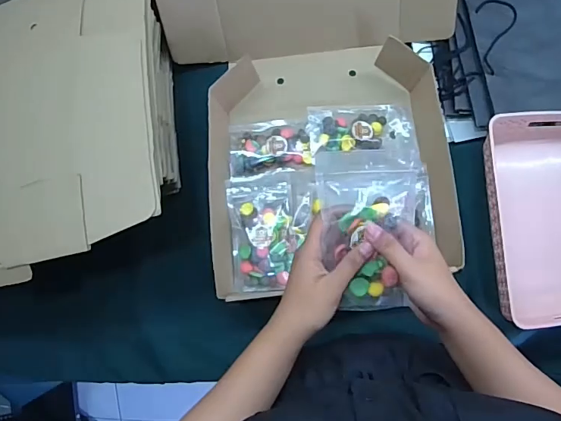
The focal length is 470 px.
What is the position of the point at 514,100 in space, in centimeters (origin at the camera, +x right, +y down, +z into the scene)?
(36.7, -16.9, 65.2)

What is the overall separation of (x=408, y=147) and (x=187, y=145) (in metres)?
0.358

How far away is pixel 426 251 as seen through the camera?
1.422 ft

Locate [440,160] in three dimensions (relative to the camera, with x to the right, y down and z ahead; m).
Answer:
(0.224, -0.068, 0.622)

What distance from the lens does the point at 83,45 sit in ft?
1.934

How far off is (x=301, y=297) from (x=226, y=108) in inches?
15.75

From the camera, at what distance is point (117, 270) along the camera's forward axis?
71.6cm

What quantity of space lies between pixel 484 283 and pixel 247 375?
40.5 cm

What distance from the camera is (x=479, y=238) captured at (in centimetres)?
68.0

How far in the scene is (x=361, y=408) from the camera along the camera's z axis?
326 millimetres

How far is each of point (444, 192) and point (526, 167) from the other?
19.4 cm

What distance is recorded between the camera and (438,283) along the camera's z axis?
0.416 m

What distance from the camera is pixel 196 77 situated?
2.635ft

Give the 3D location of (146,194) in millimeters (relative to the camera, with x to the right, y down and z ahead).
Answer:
(-155, -15, 524)

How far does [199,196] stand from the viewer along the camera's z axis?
0.738 m

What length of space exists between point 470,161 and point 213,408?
0.543m

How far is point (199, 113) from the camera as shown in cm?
77.1
